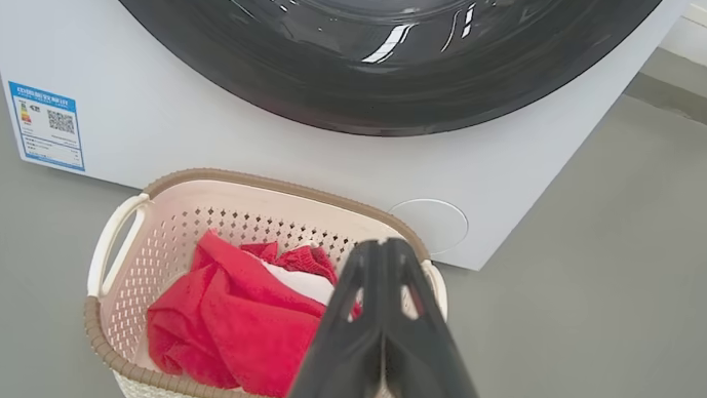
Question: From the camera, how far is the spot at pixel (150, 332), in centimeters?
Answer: 45.5

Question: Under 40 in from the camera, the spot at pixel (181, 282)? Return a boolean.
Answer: true

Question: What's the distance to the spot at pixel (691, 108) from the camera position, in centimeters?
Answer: 118.2

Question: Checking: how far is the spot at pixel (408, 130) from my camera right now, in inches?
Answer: 17.0

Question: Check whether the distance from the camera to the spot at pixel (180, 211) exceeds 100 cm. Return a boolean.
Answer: false

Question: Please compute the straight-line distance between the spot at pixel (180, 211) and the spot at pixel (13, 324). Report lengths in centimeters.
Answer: 17.7

